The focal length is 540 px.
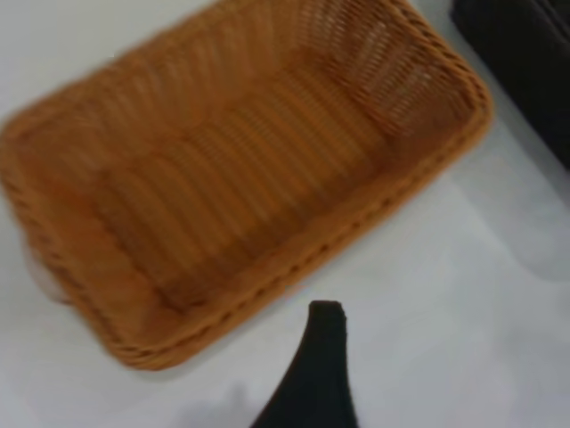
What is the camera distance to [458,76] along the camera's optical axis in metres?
0.451

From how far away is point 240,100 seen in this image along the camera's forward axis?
545 millimetres

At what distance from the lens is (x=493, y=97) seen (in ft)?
1.767

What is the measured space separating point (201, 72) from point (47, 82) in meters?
0.175

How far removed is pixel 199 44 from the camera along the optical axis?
0.482 m

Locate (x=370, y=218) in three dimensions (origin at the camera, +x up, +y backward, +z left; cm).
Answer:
(0.2, -39.3, -5.8)

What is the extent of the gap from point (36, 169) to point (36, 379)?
0.168 meters

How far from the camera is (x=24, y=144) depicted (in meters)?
0.451

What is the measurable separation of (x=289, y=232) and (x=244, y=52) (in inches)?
6.87

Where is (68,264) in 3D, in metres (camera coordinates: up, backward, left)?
(-0.031, -0.386, 0.156)

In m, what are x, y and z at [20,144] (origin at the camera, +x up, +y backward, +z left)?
(0.063, -0.449, 0.220)

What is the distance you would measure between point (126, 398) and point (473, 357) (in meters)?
0.281

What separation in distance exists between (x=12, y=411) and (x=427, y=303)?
33.7 cm

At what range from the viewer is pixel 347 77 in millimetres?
553

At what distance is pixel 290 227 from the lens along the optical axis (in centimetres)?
50.6

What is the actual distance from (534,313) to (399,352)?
0.127 meters

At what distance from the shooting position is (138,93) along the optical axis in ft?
1.571

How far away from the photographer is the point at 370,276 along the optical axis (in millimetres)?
459
